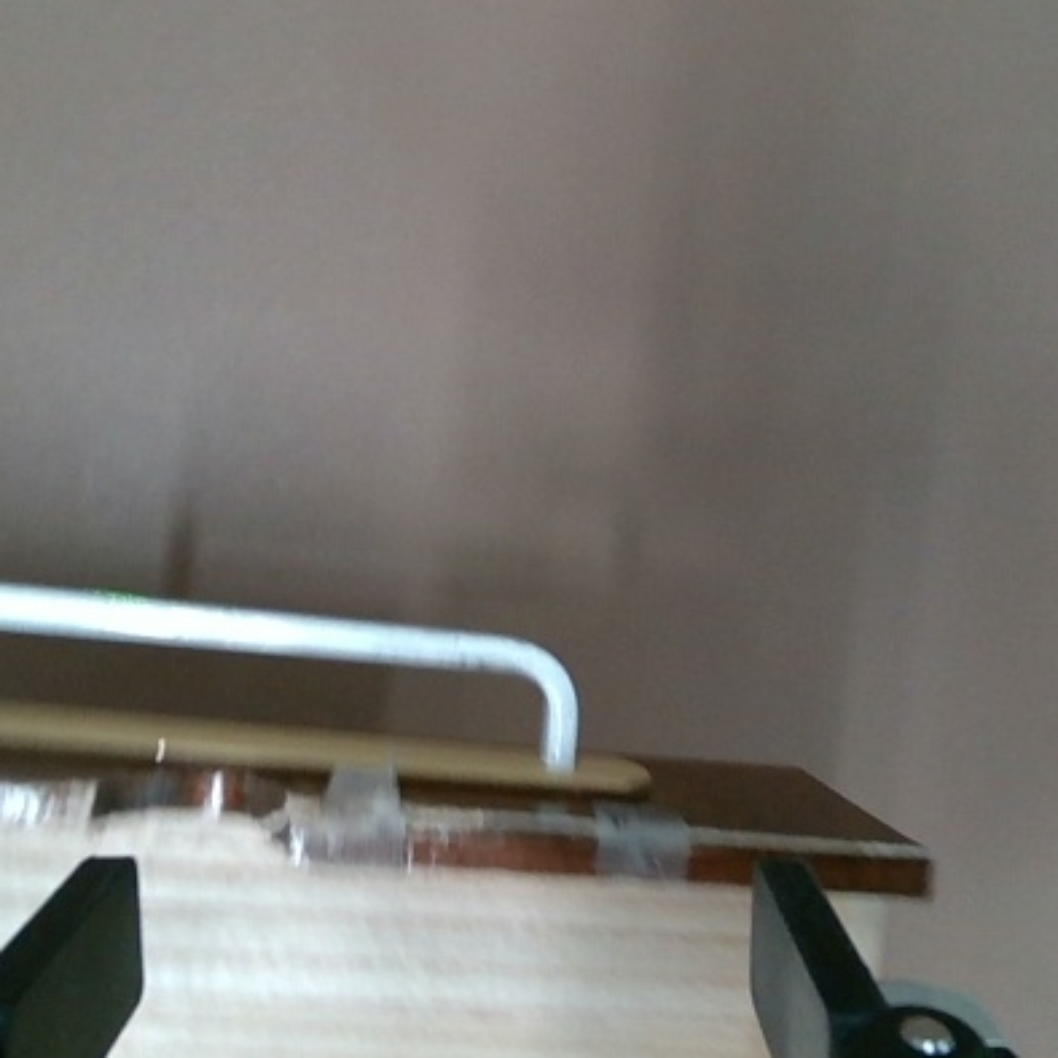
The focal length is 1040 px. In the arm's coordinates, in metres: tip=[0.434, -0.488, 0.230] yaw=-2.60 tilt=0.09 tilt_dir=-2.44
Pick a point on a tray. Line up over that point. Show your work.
Tray: at (291, 965)
Where the gripper would land: (432, 651)
Gap right in the picture ≈ -0.041 m
Gap up in the picture ≈ -0.077 m
Picture right, in the arm's axes = (cos(yaw), sin(yaw)) = (cos(-2.60), sin(-2.60)) = (-0.857, -0.516)
Picture up, in the arm's axes = (-sin(yaw), cos(yaw)) = (0.516, -0.857)
Move = gap right × picture right + gap up × picture up = -0.041 × (-0.857, -0.516) + (-0.077) × (0.516, -0.857) = (-0.005, 0.087) m
Goal = tip + move = (0.434, -0.488) + (-0.005, 0.087) = (0.429, -0.401) m
Distance to move = √((-0.005)² + 0.087²) = 0.087 m
Lined up before the move (within 0.02 m)? 0.087 ≥ 0.02, so no
